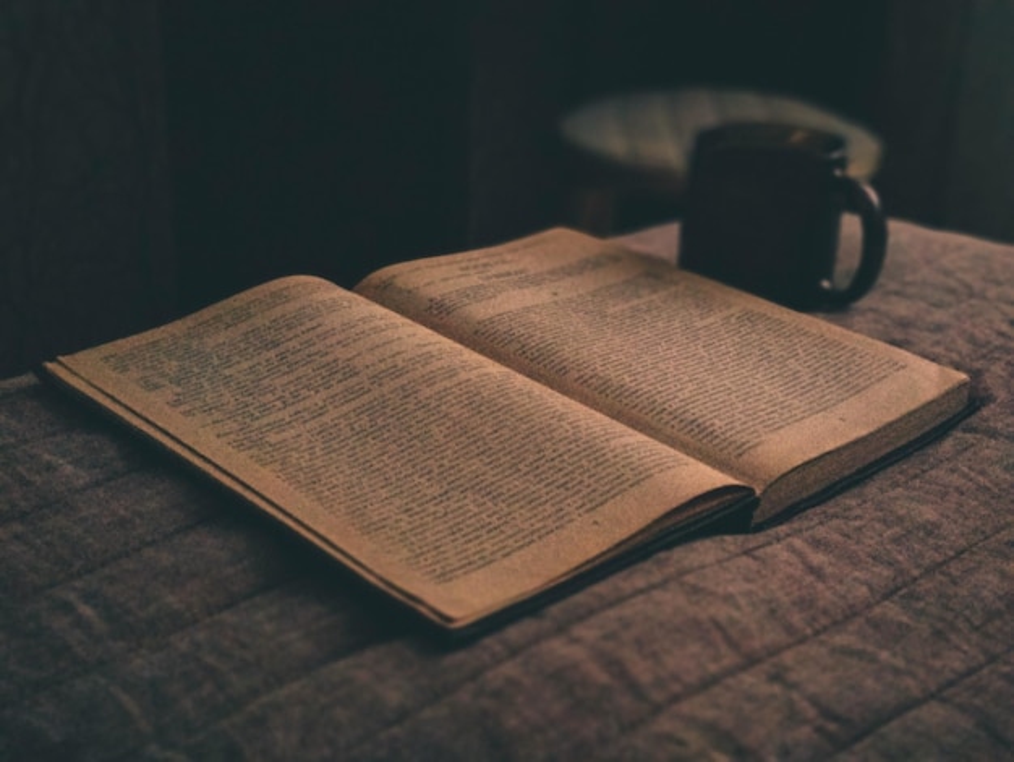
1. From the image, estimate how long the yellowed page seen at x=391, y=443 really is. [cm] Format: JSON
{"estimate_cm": 24.7}
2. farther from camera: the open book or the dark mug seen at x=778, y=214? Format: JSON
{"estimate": "dark mug"}
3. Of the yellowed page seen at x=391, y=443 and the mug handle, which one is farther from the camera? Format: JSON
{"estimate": "mug handle"}
